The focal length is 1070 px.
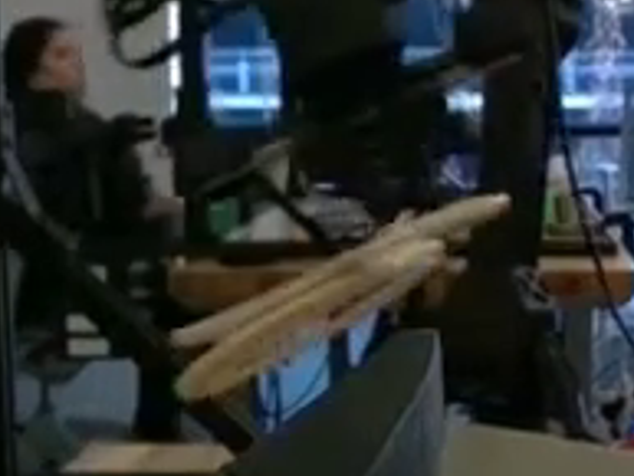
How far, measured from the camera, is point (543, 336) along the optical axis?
726 mm

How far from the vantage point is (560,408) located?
0.735 meters

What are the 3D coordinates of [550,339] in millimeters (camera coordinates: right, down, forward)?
(162, 71, 728)

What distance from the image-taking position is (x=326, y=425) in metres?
0.085

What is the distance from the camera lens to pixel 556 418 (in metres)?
0.737

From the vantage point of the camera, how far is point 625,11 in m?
4.703

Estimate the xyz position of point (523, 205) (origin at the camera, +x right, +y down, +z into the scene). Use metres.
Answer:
(0.136, -0.021, 0.691)

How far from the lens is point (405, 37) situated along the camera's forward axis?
0.538 meters

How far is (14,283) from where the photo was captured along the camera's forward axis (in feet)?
2.587

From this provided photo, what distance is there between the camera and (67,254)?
30.99 inches

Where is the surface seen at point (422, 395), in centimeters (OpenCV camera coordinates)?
(0.9, 1.3, 9.1)

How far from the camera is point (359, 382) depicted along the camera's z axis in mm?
94
